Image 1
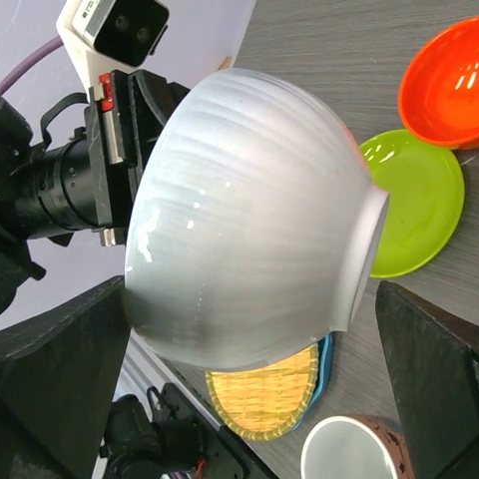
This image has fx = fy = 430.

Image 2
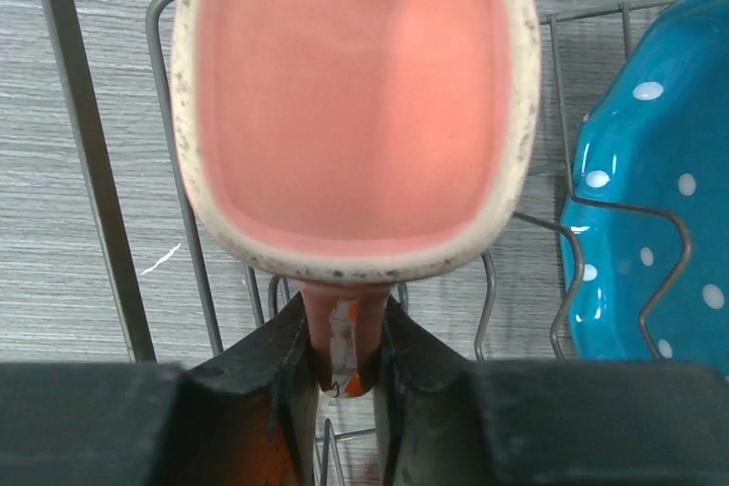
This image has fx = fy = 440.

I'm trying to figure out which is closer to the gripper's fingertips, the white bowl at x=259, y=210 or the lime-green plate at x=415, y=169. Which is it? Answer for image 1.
white bowl

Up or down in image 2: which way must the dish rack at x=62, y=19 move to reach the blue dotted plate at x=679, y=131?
down

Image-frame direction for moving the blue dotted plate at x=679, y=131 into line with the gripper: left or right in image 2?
left

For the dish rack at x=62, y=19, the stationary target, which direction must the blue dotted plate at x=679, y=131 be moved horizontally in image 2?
left

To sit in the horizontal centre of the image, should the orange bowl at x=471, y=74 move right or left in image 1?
left

